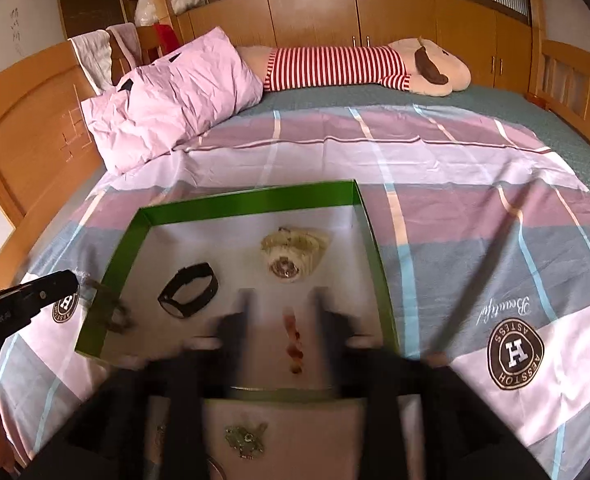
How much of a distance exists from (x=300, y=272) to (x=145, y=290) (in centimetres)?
20.6

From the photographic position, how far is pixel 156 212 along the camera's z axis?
0.967ft

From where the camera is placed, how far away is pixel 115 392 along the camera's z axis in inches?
1.92

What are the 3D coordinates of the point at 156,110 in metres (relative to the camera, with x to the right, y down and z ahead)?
(-0.364, -0.340, 0.530)

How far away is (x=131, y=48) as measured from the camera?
1.847 ft

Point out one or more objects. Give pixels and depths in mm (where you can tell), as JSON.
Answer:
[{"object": "red bead bracelet", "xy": [293, 344]}, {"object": "green-rimmed tray", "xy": [375, 251], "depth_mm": 199}]

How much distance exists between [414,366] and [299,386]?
0.159 metres

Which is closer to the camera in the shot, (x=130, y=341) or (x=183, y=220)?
(x=130, y=341)

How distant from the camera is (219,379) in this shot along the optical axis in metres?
0.063

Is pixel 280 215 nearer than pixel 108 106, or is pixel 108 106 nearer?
pixel 280 215

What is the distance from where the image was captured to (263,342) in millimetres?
231

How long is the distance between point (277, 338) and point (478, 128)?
684mm

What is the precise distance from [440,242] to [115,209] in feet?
1.935

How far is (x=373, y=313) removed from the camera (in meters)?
0.235

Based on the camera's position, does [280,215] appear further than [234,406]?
Yes

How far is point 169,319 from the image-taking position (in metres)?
0.257

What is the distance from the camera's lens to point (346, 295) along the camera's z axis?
0.837 feet

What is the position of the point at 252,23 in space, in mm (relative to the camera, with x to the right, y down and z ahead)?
(-179, -977, 821)
